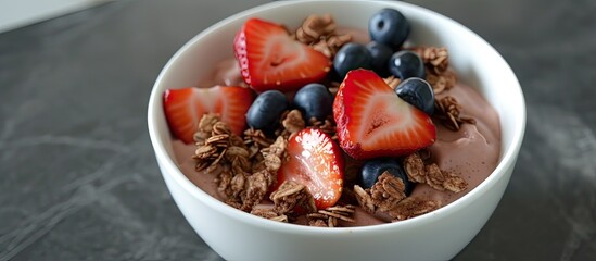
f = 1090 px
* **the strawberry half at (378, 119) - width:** 34 mm
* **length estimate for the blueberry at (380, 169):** 17 mm
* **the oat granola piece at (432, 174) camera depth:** 358 mm
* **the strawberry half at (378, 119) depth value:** 364 mm
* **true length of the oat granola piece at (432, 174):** 22 mm
